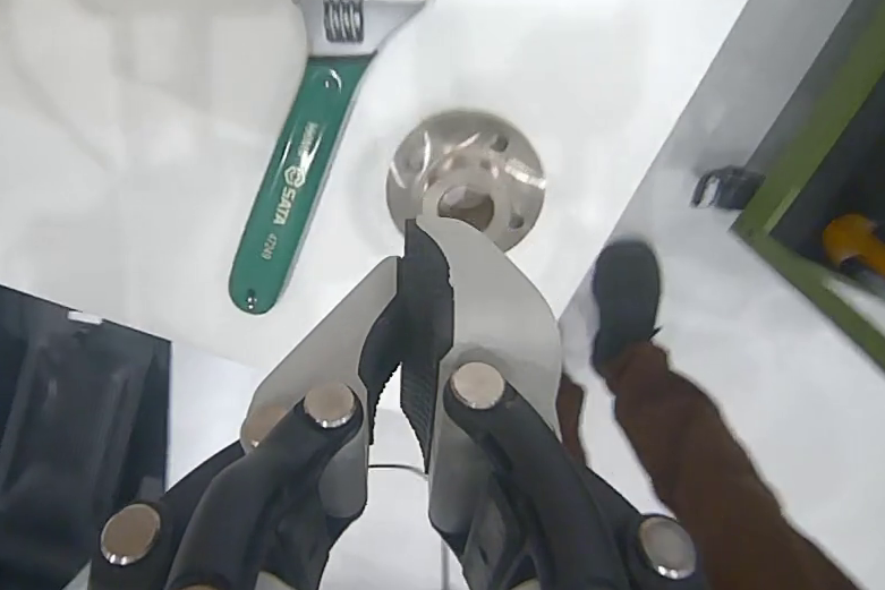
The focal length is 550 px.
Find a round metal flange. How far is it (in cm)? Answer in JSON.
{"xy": [466, 184], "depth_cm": 17.8}
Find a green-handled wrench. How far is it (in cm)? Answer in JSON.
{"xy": [325, 102], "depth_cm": 18.2}
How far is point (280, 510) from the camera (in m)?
0.07
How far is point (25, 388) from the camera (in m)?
0.71
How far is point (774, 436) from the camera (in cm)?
101.1
